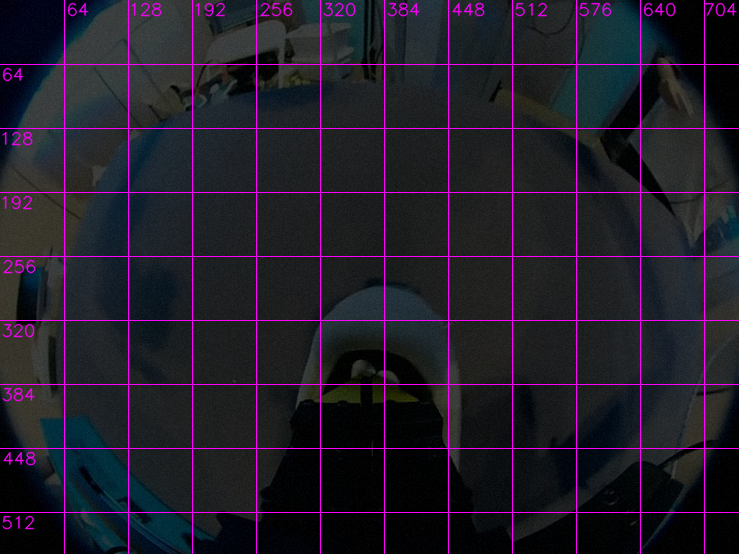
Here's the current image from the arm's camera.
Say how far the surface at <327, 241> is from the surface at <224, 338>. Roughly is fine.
approximately 13 centimetres
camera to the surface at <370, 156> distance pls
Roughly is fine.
approximately 22 centimetres
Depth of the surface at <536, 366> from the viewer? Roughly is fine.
approximately 17 centimetres
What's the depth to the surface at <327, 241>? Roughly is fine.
approximately 20 centimetres
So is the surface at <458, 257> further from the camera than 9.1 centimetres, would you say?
yes
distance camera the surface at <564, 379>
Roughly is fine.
approximately 16 centimetres
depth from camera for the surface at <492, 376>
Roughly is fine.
approximately 17 centimetres
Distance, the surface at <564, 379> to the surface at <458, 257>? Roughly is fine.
approximately 16 centimetres
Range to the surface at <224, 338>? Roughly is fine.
approximately 19 centimetres
